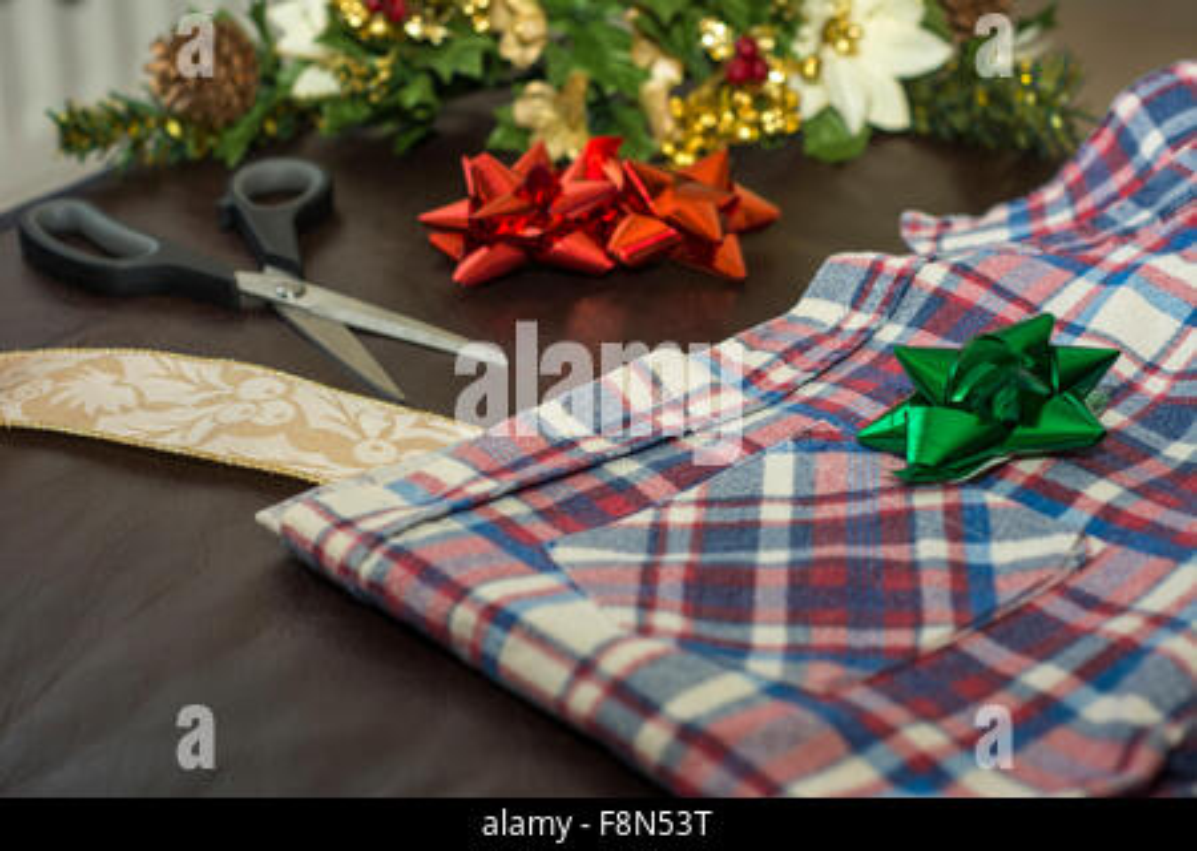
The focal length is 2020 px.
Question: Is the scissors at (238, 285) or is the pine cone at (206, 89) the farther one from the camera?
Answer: That's the pine cone.

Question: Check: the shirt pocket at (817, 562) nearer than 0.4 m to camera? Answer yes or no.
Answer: No.

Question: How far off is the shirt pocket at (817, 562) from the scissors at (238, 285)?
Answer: Estimated: 0.270 m.

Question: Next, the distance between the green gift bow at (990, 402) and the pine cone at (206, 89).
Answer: Around 0.402 m.

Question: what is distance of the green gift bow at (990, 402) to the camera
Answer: Somewhere near 0.636 m.

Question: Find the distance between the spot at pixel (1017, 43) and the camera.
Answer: Its depth is about 0.938 m.

